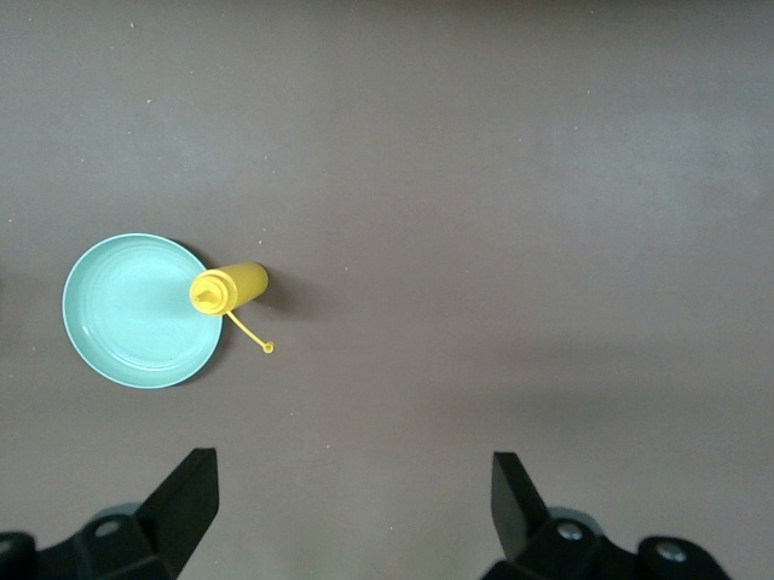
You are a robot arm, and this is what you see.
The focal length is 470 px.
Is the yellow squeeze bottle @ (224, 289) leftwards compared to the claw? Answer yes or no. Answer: Yes
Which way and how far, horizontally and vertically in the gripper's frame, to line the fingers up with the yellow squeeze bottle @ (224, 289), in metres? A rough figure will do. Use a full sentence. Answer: Aligning the claw with the yellow squeeze bottle @ (224, 289) in the gripper frame takes 0.15 m left and 0.03 m up.
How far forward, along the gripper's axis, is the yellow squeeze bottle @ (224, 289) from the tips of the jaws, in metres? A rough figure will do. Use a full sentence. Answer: For the fingertips to be even with the yellow squeeze bottle @ (224, 289), the arm must advance 0.30 m.
